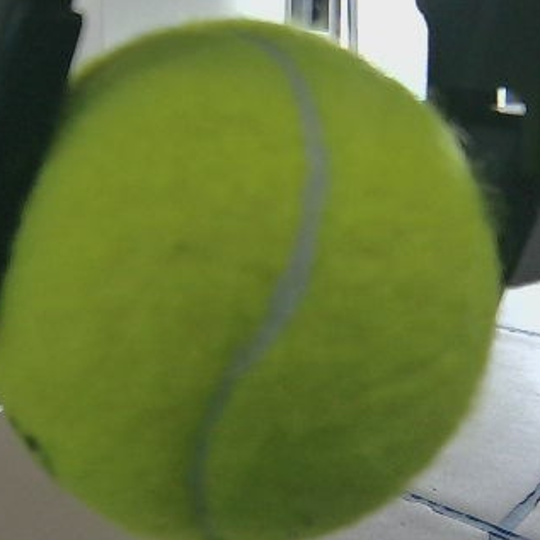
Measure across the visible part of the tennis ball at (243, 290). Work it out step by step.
Actual span ≈ 7.4 cm
Endpoints: (22, 217), (481, 370)
Span in the image = √((481 − 22)² + (370 − 217)²) = 484 px
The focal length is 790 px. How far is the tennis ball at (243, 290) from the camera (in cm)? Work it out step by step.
Distance from the camera = focal length × actual span / span in the image = 790 × 7.4 / 484 = 12.1 cm
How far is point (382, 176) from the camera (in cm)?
11.3
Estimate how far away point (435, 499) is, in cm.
56.2
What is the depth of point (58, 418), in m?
0.121
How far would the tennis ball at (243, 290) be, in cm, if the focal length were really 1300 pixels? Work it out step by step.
Distance from the camera = focal length × actual span / span in the image = 1300 × 7.4 / 484 = 19.9 cm
